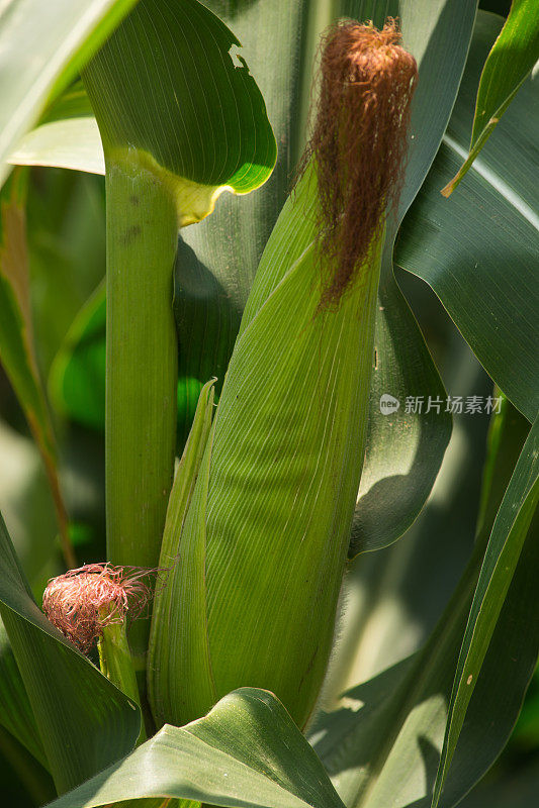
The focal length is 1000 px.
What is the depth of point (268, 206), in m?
0.457
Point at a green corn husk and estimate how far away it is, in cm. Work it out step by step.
Location: (290, 413)
Edges: (204, 711), (391, 19)
Size in the image = √((391 - 204)² + (711 - 19)²) = 717 px
Physical size ≈ 25.9 cm
Distance from the camera = focal length × physical size / size in the image = 1000 × 25.9 / 717 = 36.1 cm
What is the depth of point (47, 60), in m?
0.204
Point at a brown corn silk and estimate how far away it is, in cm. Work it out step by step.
Location: (358, 143)
Edges: (334, 307), (370, 22)
Size in the image = √((370 - 334)² + (307 - 22)²) = 287 px
Physical size ≈ 9.3 cm
Distance from the camera = focal length × physical size / size in the image = 1000 × 9.3 / 287 = 32.4 cm
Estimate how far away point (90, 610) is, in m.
0.359
